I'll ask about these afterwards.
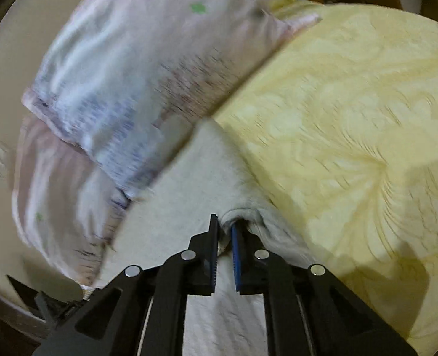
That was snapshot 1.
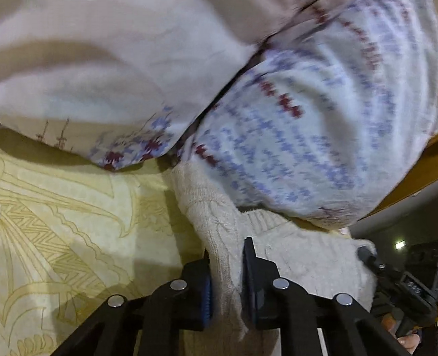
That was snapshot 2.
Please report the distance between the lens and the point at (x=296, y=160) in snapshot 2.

approx. 153 millimeters

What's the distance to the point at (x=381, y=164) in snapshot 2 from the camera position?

approx. 181 millimeters

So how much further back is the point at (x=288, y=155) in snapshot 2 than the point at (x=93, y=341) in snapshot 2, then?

approx. 102 millimeters

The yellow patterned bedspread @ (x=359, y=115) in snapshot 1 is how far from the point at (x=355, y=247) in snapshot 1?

approx. 84 millimeters

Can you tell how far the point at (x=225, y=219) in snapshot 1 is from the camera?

approx. 106 millimeters

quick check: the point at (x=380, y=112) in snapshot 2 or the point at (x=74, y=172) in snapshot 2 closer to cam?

the point at (x=74, y=172) in snapshot 2

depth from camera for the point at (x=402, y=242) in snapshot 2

approx. 2233 millimeters

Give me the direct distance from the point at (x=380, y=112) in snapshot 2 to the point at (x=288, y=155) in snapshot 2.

approx. 102 millimeters

